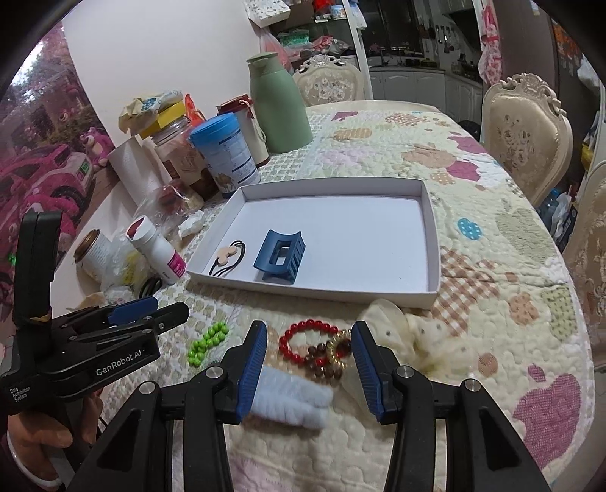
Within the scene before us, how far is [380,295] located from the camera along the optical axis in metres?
0.225

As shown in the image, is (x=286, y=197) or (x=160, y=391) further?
(x=286, y=197)

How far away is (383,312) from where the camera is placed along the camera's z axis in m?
0.196

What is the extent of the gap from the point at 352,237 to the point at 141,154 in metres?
0.485

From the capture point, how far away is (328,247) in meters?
0.315

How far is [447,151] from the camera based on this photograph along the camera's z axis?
411 millimetres

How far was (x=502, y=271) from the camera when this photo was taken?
8.80 inches

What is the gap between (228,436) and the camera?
0.633 ft

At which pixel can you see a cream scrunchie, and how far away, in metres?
(413, 333), 0.181 metres

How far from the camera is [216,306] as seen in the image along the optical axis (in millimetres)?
304

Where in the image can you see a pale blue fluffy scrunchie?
[292, 397]

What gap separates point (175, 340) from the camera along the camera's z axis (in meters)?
0.286

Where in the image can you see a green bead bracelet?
(208, 343)

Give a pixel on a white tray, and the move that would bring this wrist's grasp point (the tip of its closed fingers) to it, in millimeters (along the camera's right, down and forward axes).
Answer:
(434, 261), offset (147, -45, 110)

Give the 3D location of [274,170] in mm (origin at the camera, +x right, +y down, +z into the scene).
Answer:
(-70, -226, 504)

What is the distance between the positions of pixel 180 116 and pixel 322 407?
0.584m

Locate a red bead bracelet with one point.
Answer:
(303, 341)

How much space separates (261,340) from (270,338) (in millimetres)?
154

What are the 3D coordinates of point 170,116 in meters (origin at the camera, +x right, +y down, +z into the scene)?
(-0.291, -0.330, 0.362)

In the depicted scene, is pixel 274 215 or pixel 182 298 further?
pixel 274 215

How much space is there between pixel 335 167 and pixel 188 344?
1.385ft

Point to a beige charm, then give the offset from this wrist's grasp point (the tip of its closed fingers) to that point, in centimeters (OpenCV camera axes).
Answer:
(227, 256), offset (-12.3, -5.7, 22.5)

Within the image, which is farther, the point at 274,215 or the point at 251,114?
the point at 251,114
